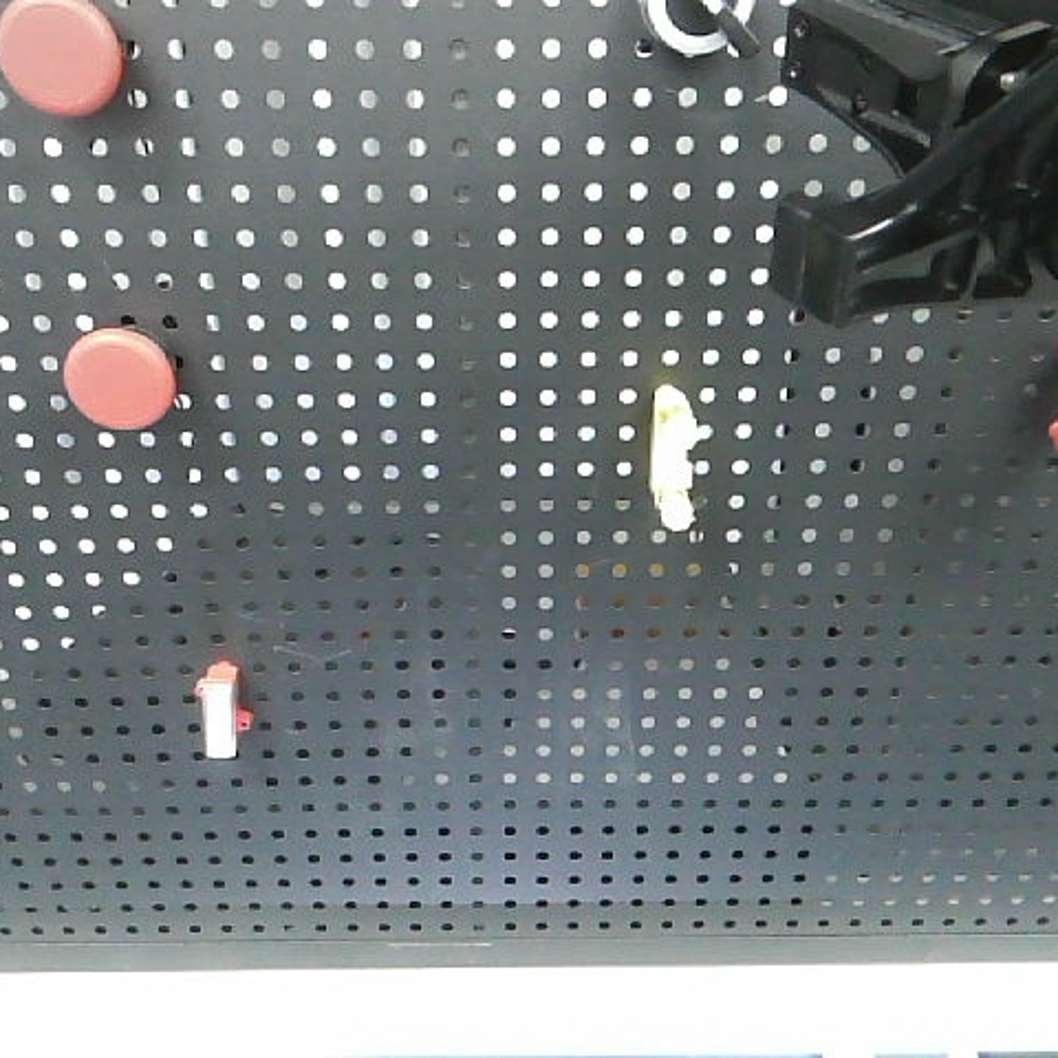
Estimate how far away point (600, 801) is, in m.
0.514
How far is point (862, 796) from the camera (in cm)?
51.6
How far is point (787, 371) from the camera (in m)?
0.423
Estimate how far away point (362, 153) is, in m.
0.385
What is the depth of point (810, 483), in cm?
44.5
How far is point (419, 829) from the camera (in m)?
0.521
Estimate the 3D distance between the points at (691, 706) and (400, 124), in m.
0.274
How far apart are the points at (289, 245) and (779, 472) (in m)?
0.211
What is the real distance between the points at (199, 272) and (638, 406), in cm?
17.4
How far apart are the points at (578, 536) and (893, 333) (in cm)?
14.8
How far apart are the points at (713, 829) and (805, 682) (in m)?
0.091
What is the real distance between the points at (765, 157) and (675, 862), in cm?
33.1
